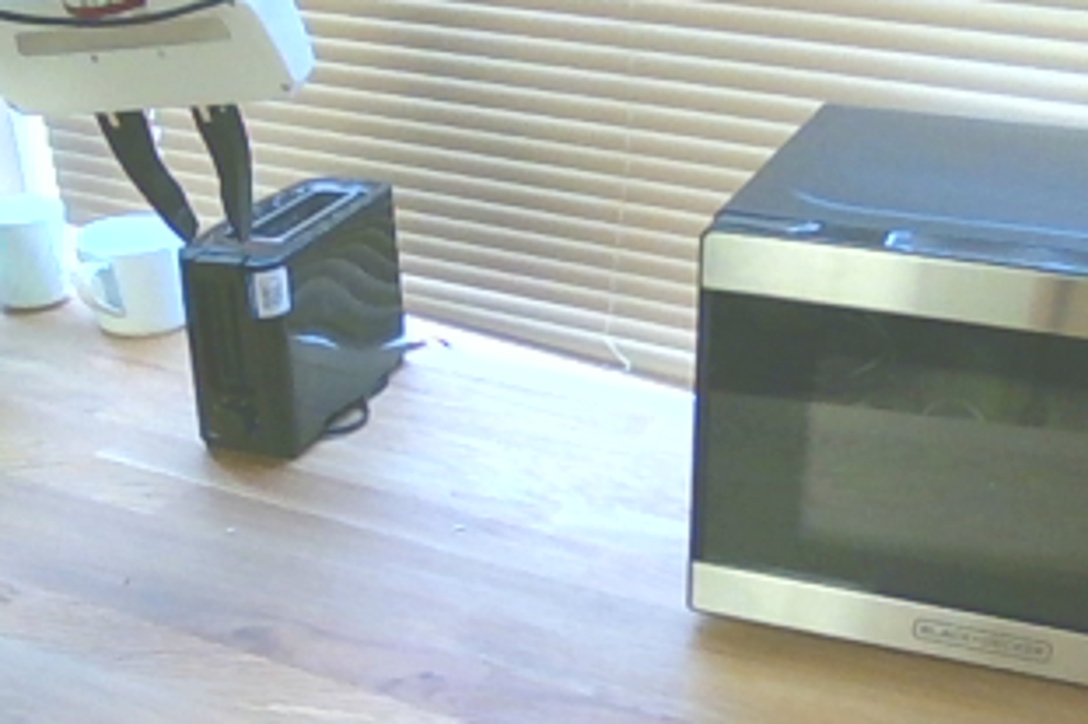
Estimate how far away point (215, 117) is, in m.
0.826
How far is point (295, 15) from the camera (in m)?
0.785
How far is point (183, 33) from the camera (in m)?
0.784
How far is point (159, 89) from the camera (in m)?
0.811
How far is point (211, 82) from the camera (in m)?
0.801
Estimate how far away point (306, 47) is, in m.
0.794
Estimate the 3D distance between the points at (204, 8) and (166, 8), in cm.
2.3
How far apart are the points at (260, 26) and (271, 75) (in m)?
0.031
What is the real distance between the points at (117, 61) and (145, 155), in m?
0.065
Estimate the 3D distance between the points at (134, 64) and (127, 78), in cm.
1.1
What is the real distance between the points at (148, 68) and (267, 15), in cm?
9.1
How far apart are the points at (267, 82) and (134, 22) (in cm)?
8.0
